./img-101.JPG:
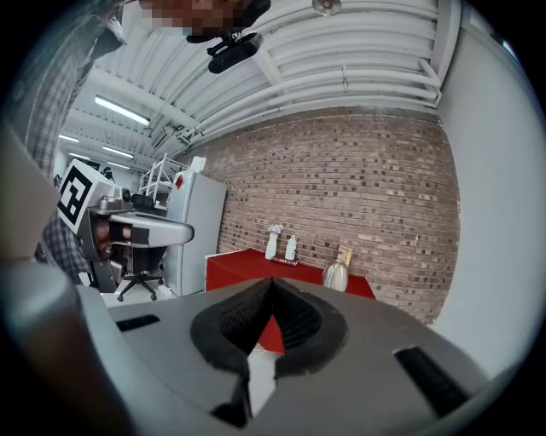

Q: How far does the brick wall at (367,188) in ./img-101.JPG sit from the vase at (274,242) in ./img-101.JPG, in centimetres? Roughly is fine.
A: Roughly 97 centimetres
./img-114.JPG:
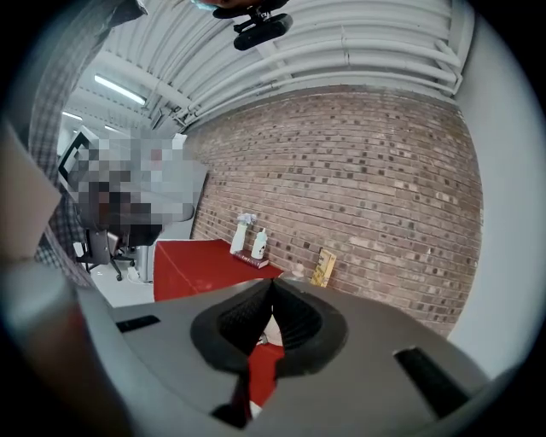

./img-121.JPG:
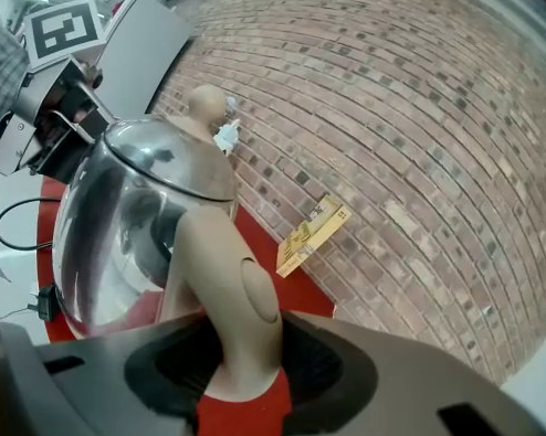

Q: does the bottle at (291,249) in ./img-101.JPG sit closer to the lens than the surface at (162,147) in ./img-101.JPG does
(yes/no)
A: Yes
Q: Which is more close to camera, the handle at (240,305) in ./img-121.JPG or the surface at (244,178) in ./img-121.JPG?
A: The handle at (240,305) in ./img-121.JPG
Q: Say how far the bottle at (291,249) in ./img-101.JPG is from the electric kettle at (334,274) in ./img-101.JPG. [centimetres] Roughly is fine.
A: Roughly 56 centimetres
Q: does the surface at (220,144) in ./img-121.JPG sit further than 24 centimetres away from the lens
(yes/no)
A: Yes
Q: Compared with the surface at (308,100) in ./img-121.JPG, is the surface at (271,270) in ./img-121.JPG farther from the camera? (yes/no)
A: No
